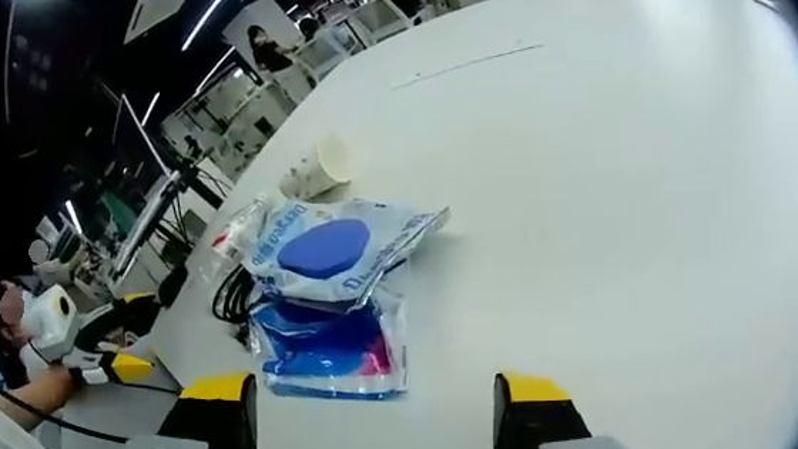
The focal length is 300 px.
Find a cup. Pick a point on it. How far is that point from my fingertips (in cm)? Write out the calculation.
Where the fingertips would meet: pixel (393, 365), depth ≈ 12.8 cm
Cup: pixel (322, 168), depth ≈ 33.1 cm
Forward = object depth - fingertip depth = 33.1 - 12.8 = 20.3 cm
Right of the fingertips ≈ -6.2 cm
Down from the fingertips ≈ -13.8 cm
Straight-line distance = √(forward² + right² + down²) = √(20.3² + (-6.2)² + (-13.8)²) = 25.3 cm
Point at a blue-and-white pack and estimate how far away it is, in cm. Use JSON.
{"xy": [322, 257], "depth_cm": 23.7}
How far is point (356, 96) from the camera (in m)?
0.61
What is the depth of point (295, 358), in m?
0.22
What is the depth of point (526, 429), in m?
0.07
